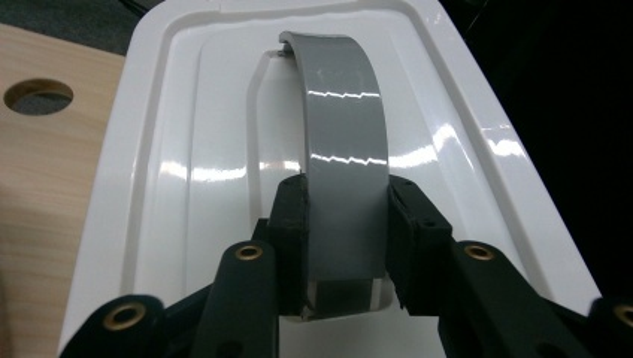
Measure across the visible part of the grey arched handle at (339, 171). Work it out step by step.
True size ≈ 2.3 cm
Opposite edges: (306, 175), (386, 166)
Apparent size = √((386 − 306)² + (175 − 166)²) = 81 px
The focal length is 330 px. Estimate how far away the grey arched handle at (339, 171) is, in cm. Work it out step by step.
Distance from the camera = focal length × true size / apparent size = 330 × 2.3 / 81 = 9.4 cm
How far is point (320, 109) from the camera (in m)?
0.096
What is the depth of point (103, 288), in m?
0.111
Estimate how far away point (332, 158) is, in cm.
9.1
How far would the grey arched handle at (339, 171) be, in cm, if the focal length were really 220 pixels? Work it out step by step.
Distance from the camera = focal length × true size / apparent size = 220 × 2.3 / 81 = 6.2 cm
